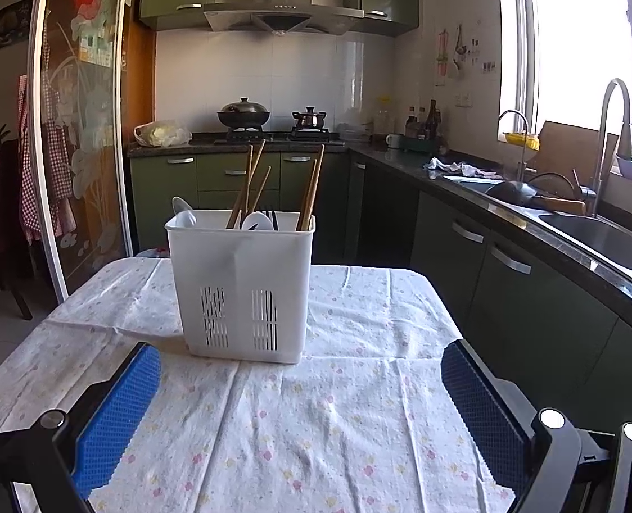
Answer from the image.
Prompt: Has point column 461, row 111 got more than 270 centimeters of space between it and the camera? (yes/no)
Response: No.

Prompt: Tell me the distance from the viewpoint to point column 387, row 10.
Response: Roughly 174.4 centimeters from the viewpoint.

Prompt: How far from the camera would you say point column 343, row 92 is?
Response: The depth is 229.0 centimeters.

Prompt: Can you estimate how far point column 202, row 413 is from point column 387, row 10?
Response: Around 229.6 centimeters.

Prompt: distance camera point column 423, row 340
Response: Roughly 42.2 centimeters.

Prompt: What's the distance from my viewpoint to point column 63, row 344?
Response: Estimated at 34.9 centimeters.

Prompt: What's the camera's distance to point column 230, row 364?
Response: The camera is 36.5 centimeters from point column 230, row 364.

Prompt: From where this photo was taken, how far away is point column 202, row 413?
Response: 29.4 centimeters from the camera.

